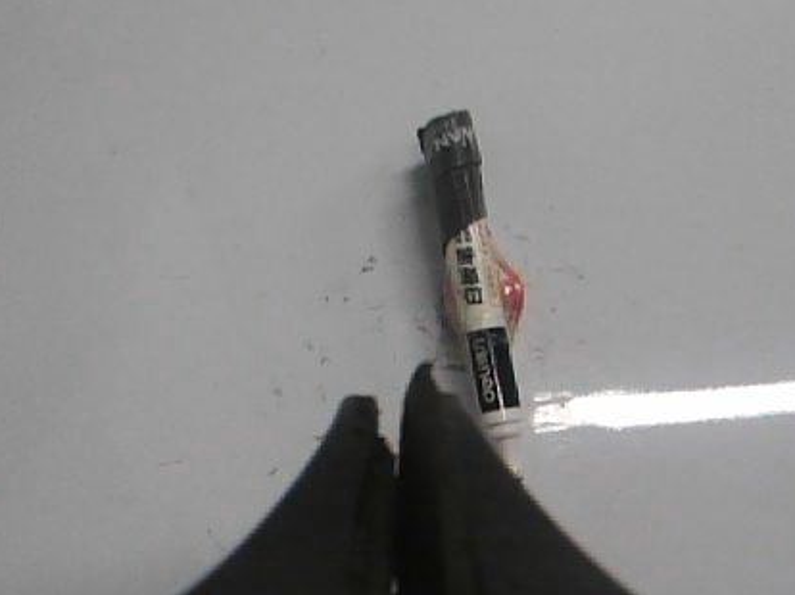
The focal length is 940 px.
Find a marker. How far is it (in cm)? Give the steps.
Location: (484, 290)
Opposite edges: (454, 112), (507, 438)
Size in pixels = √((507 − 454)² + (438 − 112)²) = 330 px
True size ≈ 11.6 cm
Depth = focal length × true size ÷ size in pixels = 940 × 11.6 ÷ 330 = 33.0 cm
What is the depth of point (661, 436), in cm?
33.7
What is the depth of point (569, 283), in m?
0.352
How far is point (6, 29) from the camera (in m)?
0.390
